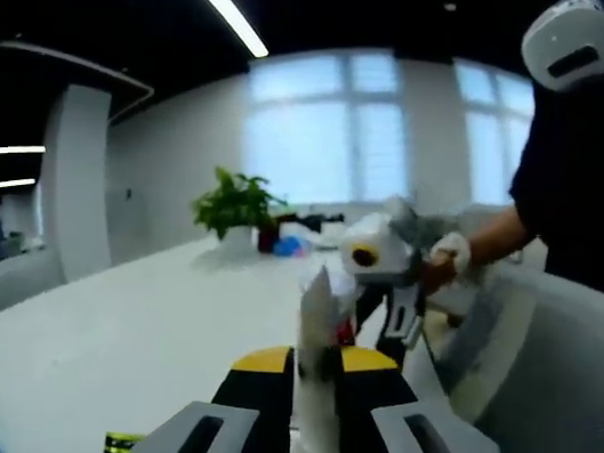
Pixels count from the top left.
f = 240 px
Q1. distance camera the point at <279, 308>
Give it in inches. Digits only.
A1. 19

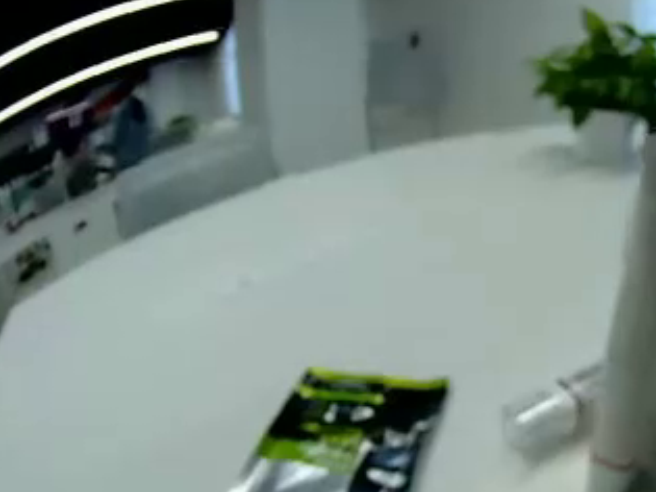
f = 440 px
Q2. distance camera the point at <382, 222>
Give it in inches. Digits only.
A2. 26

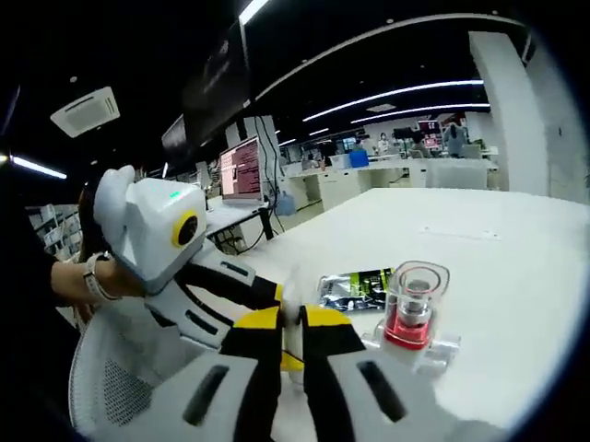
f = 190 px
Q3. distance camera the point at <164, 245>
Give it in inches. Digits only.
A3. 4

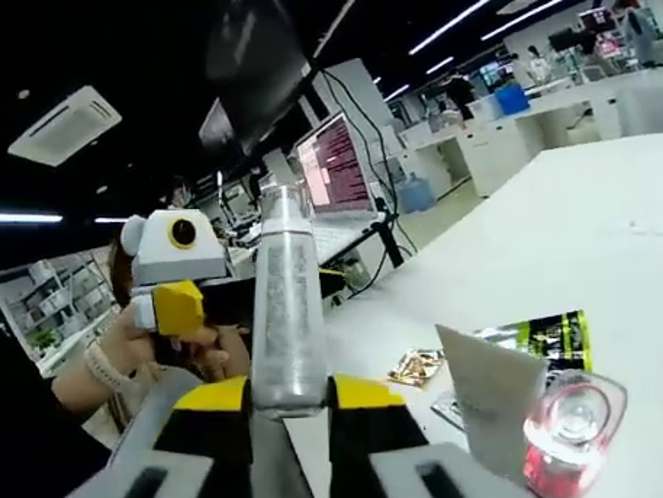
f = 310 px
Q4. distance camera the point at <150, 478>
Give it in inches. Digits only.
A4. 2

